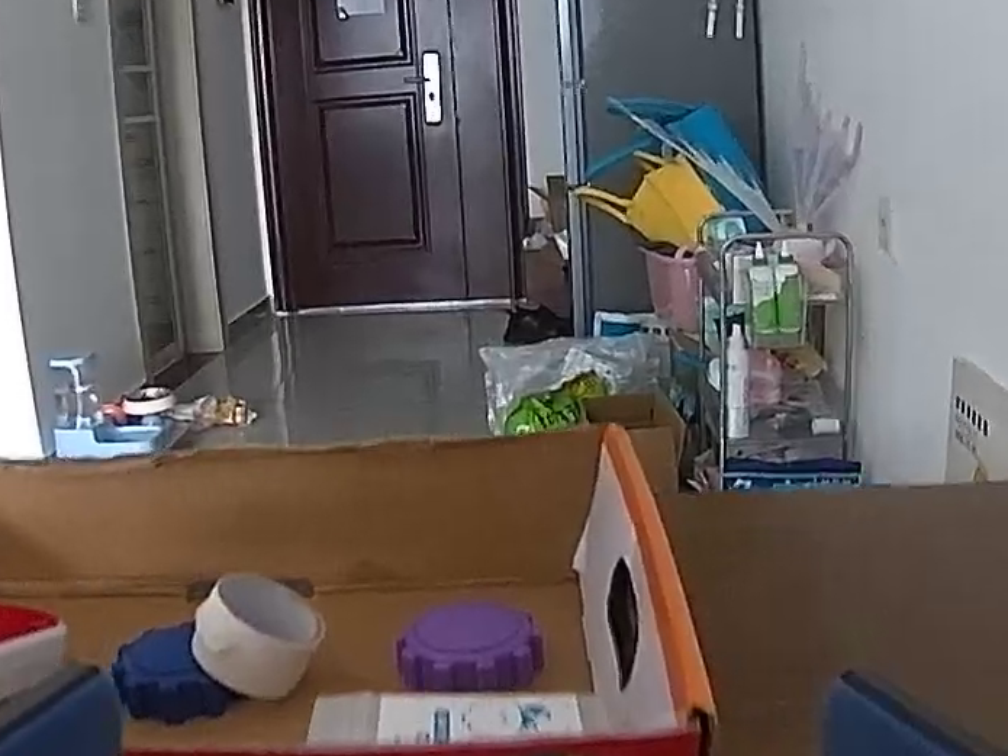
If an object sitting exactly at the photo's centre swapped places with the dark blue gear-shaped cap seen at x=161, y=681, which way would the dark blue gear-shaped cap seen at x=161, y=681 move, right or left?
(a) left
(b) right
b
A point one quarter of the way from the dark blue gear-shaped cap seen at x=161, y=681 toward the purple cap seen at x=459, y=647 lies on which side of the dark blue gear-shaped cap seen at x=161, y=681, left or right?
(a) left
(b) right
b
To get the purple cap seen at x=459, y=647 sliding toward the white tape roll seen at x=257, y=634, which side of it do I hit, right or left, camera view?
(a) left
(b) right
b
